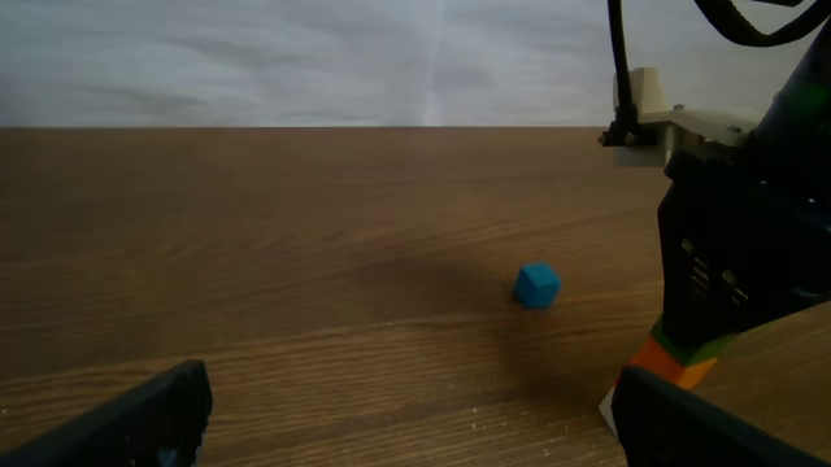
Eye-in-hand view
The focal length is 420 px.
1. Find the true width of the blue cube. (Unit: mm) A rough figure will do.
39 millimetres
